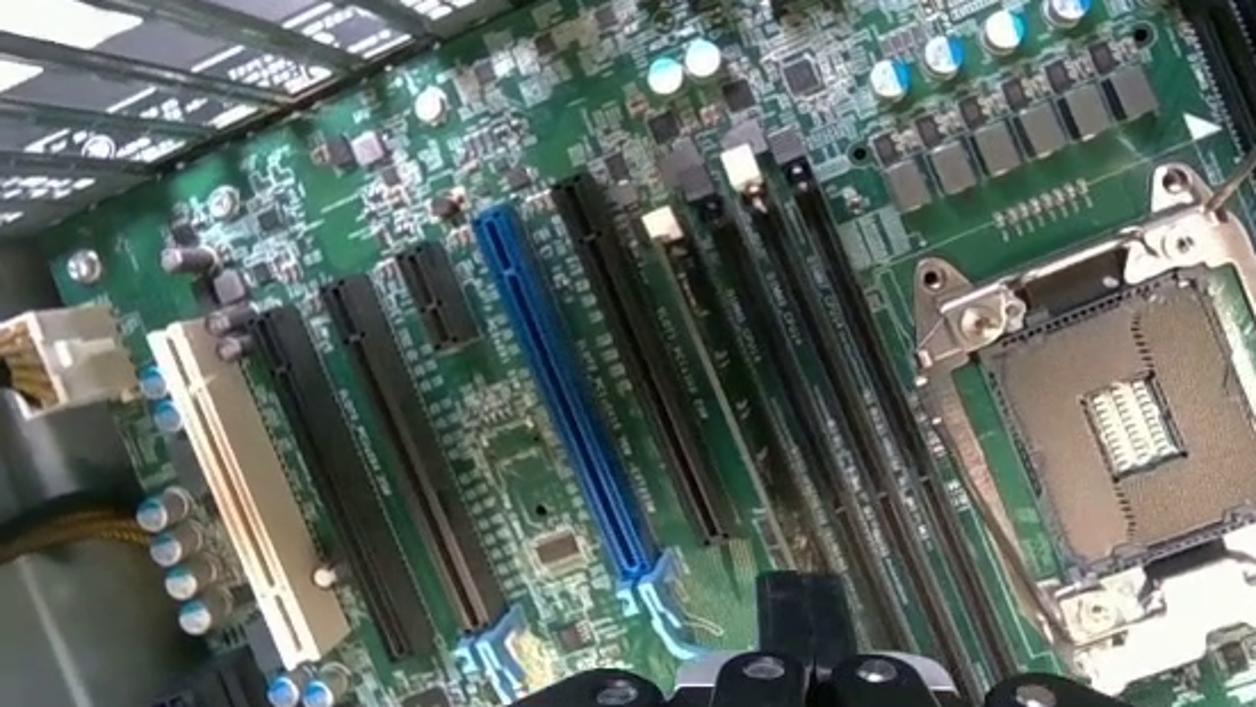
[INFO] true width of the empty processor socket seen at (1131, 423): 5.0 cm
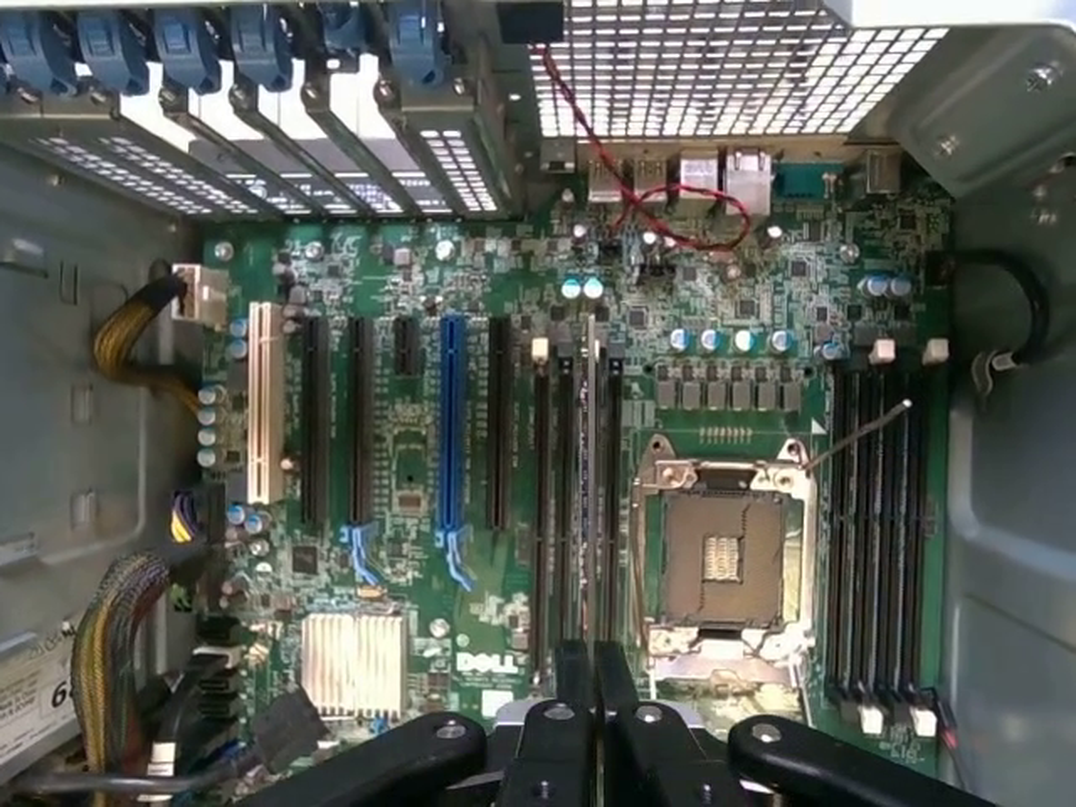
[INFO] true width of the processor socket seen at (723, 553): 7.8 cm
